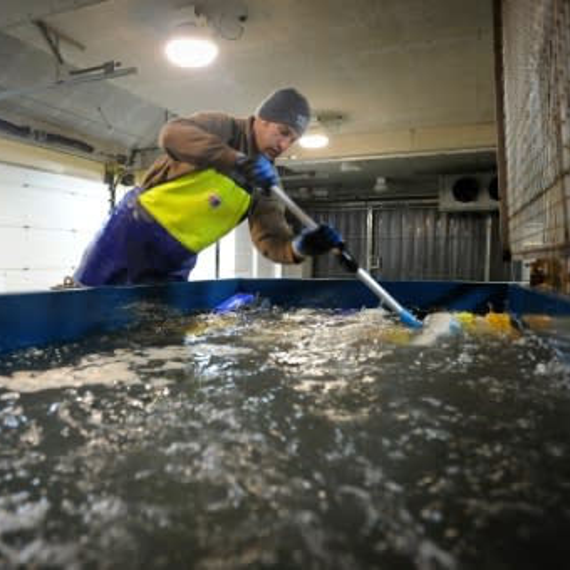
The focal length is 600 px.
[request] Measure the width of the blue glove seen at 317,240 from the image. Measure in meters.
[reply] 0.10m
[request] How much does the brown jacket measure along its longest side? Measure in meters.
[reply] 0.75m
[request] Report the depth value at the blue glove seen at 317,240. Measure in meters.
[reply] 2.42m
